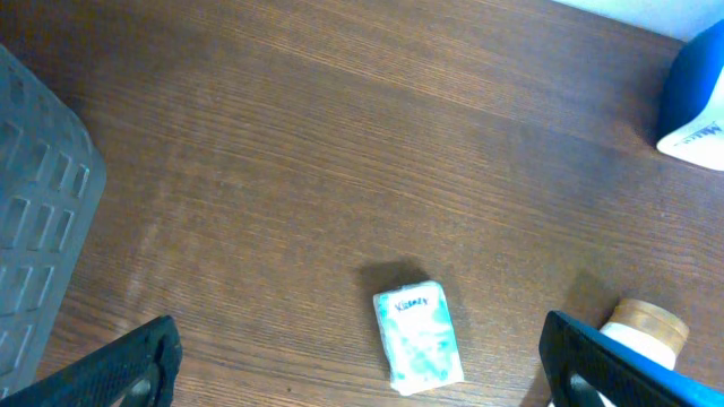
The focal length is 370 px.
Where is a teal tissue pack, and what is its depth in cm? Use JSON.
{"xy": [411, 306], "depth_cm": 27.9}
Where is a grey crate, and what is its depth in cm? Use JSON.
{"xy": [51, 162], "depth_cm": 21.3}
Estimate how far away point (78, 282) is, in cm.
27.9
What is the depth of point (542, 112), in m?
0.361
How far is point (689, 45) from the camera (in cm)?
35.8
